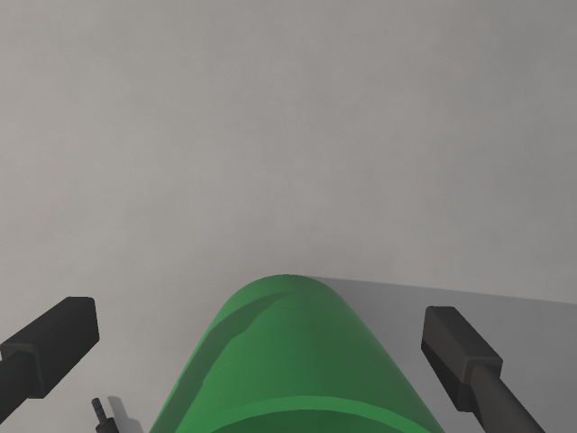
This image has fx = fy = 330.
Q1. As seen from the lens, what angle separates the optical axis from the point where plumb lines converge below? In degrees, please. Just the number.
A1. 5

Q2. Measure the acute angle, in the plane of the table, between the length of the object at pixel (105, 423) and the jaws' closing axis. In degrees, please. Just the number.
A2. 70

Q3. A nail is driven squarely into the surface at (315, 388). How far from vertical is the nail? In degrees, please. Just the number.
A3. 90

